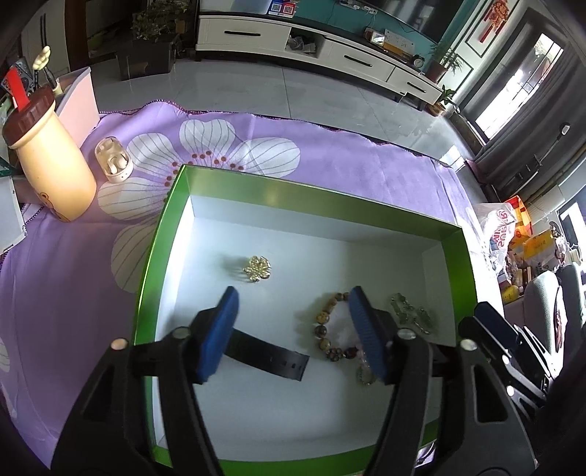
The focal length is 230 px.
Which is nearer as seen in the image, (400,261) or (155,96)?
(400,261)

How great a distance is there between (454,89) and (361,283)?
8.773 feet

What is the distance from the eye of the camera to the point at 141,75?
3.064ft

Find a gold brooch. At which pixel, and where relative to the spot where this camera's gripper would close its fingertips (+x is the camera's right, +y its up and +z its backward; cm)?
(258, 269), offset (-2.8, 0.3, -5.4)

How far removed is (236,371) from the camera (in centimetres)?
15.1

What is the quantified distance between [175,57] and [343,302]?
178.8cm

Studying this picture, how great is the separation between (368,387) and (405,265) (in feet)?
0.47

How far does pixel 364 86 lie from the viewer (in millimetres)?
1488

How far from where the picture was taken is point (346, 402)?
0.16m

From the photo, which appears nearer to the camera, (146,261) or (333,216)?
(146,261)

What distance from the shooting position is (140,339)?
0.09 metres

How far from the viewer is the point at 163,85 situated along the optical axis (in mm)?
947

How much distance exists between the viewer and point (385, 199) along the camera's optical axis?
0.940 feet

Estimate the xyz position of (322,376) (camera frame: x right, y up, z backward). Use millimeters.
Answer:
(25, -125, -165)

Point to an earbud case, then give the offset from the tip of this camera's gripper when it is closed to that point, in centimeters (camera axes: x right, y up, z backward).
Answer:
(114, 159), offset (-20.1, 11.6, -5.3)

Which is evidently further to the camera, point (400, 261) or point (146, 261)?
point (400, 261)

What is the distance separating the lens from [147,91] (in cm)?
89.6

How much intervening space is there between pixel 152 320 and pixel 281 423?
0.13 metres

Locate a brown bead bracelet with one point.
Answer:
(330, 330)

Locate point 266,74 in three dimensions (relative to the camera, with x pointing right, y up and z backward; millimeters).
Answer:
(-176, 1027, -1205)

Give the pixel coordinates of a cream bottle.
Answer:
(51, 165)
